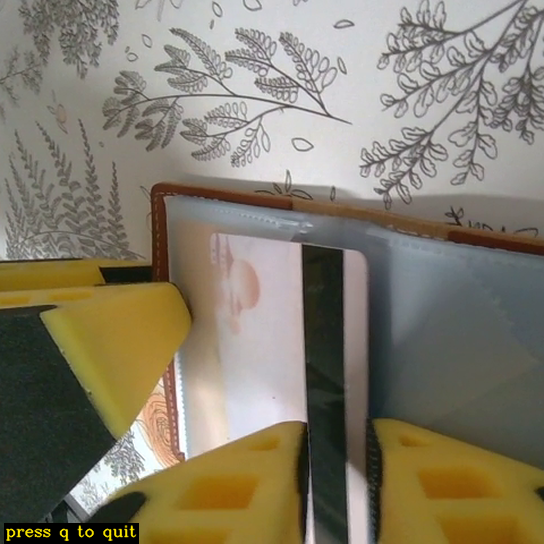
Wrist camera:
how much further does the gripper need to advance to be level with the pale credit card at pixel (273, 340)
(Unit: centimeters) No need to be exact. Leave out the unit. 2
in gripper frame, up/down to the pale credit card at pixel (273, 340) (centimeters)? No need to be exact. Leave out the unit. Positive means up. 1
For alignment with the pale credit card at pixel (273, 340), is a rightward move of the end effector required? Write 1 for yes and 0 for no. 0
